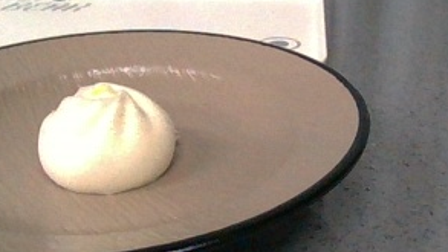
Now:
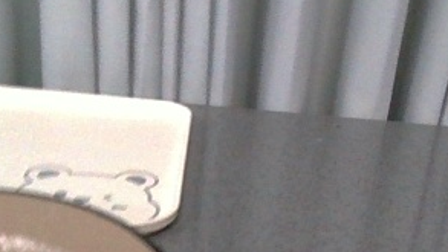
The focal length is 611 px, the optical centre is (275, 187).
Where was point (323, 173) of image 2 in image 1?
out of view
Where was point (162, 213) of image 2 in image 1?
hidden
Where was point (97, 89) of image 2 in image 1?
out of view
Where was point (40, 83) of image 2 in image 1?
out of view
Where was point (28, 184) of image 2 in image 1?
hidden
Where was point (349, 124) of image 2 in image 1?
out of view
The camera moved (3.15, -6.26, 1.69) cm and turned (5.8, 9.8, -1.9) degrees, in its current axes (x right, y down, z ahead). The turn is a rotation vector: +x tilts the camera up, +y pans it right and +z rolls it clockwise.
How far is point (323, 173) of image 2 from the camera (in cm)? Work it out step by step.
In image 1: out of view, so can't triangulate
Depth by eye ≈ 55.2 cm
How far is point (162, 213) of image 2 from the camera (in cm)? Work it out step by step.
In image 1: hidden, so can't triangulate
Depth by eye ≈ 43.9 cm
